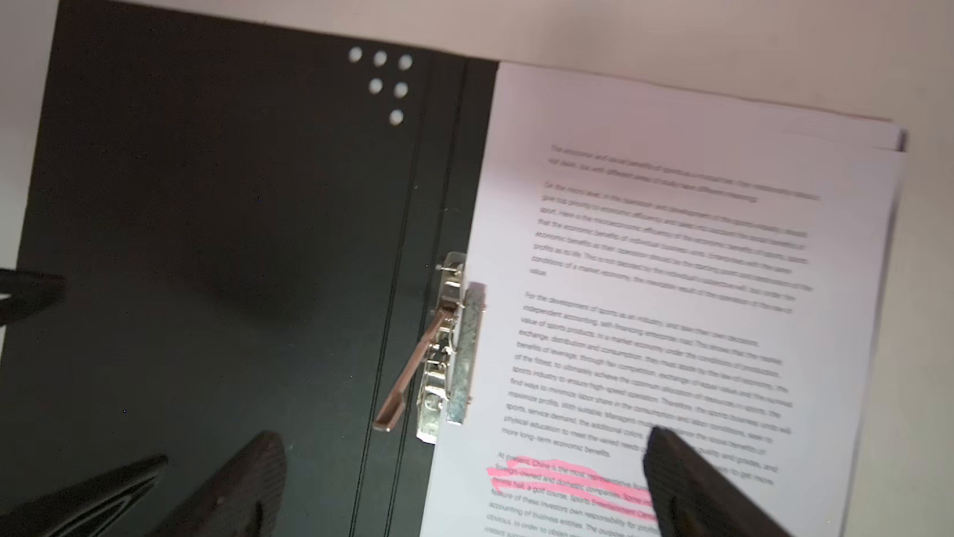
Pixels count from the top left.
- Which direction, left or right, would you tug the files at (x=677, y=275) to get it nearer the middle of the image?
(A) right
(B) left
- (B)
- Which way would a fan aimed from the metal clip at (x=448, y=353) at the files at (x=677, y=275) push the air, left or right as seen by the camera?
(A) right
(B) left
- (A)
